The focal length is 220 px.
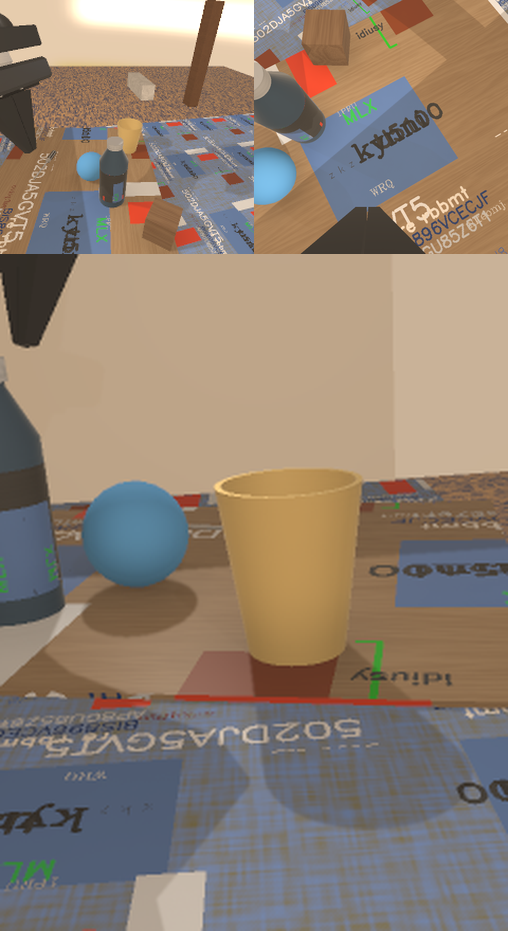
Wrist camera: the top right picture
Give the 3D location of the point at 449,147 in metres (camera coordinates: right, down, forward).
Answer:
(0.092, 0.027, 0.305)

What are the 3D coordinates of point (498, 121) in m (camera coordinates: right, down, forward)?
(0.161, -0.007, 0.313)

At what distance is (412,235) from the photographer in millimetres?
279

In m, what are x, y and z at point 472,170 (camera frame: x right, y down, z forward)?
(0.119, 0.057, 0.297)

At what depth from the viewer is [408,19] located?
1.161 feet

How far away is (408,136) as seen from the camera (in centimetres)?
30.9

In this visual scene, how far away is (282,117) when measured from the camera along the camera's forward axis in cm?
20.5

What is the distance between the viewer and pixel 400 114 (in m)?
0.32

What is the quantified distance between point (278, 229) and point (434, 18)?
0.38 metres

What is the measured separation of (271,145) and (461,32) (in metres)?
0.33

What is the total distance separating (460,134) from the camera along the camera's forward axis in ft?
1.01

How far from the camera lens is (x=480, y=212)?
285 mm

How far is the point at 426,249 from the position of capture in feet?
0.90

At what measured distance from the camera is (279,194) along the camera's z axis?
24.7cm

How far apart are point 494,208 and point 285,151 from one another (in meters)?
0.28

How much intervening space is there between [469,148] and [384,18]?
237 millimetres
